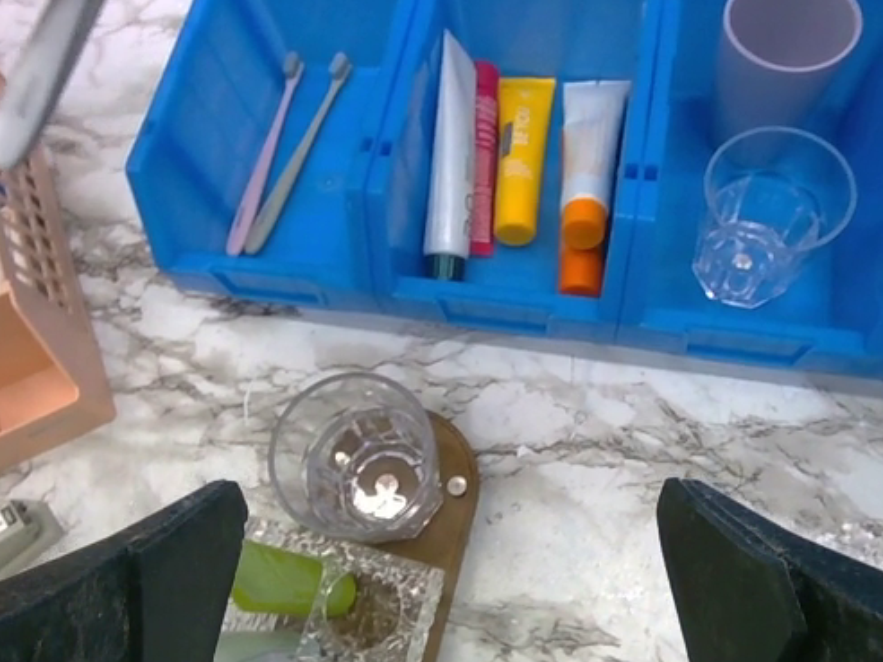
the blue bin located at (x=218, y=95) side-to-side offset ... 0.171 m left
fingertips → the lime green tube ... 0.183 m
the blue bin located at (x=218, y=95) depth from viewpoint ... 0.488 m
